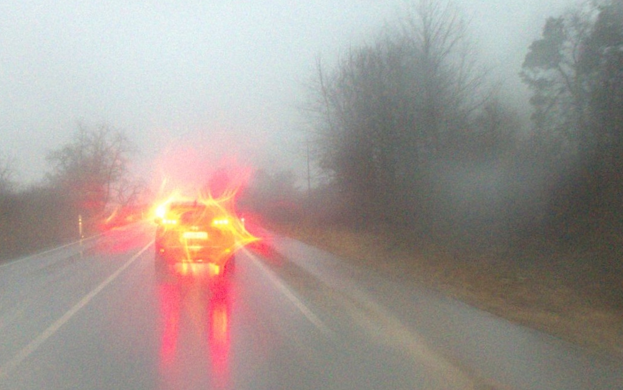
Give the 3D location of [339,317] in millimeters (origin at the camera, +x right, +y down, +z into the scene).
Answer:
(398, 1664, 14312)

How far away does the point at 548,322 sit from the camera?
51.4ft

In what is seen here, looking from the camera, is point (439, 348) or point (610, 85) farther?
point (610, 85)

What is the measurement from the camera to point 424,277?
2486cm

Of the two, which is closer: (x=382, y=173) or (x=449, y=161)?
(x=449, y=161)

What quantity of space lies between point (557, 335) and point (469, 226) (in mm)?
29971

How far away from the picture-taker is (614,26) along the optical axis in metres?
28.6

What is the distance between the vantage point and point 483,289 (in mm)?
21109

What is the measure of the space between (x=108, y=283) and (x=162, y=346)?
2.20m

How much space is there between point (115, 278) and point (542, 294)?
27.4 ft

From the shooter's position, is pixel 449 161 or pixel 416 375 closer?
pixel 416 375

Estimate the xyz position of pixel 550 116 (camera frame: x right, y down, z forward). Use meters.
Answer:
(7.87, -2.48, 33.95)

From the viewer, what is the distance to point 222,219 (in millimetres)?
20984

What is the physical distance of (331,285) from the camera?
19.5m

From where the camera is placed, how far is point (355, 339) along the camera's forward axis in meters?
11.2

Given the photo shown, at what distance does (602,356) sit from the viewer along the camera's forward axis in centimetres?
1266

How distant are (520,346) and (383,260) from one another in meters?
18.4

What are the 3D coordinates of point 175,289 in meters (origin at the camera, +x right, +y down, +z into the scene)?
(-2.80, 1.86, 20.45)

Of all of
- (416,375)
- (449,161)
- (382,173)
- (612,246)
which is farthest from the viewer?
(382,173)

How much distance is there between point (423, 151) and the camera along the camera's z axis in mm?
53407

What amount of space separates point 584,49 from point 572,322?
1571cm

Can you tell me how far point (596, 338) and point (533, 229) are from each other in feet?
82.6

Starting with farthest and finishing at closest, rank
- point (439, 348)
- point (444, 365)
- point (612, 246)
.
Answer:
point (612, 246) > point (439, 348) > point (444, 365)
